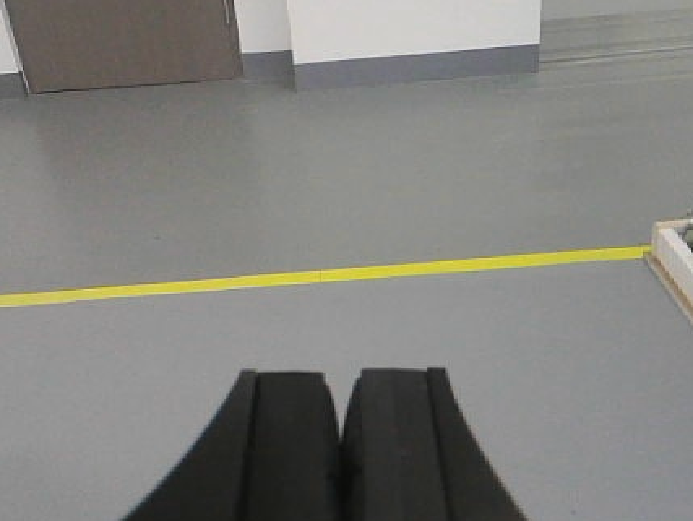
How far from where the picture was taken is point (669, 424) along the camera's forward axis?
4.433ft

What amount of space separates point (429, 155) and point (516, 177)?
307mm

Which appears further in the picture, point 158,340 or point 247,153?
point 247,153

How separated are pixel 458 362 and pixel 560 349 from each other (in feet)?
0.655

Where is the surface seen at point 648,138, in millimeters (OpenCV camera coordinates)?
(904, -365, 2382)

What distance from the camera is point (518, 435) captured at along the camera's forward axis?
1.355 meters

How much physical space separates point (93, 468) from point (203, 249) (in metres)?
0.760

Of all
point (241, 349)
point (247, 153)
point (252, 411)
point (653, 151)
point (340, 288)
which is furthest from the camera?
point (247, 153)

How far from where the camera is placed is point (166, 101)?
3086 millimetres

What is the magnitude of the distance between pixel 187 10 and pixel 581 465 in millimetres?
2477

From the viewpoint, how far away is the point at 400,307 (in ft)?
5.640

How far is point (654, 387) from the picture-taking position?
56.33 inches

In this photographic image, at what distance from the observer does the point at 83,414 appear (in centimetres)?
150.3

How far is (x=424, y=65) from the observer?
300.6 cm

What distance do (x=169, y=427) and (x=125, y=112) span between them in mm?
1861

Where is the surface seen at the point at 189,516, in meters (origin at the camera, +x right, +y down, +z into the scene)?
(-0.018, 0.029, 0.093)

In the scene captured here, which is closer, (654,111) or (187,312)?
(187,312)

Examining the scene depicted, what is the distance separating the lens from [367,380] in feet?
0.420

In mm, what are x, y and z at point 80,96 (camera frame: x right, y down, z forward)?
(-1083, -669, 3225)

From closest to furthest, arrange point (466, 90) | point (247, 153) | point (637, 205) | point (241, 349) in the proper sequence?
point (241, 349) < point (637, 205) < point (247, 153) < point (466, 90)

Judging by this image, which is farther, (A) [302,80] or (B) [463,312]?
(A) [302,80]

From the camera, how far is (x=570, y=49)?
3086mm

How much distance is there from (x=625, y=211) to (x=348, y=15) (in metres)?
1.390
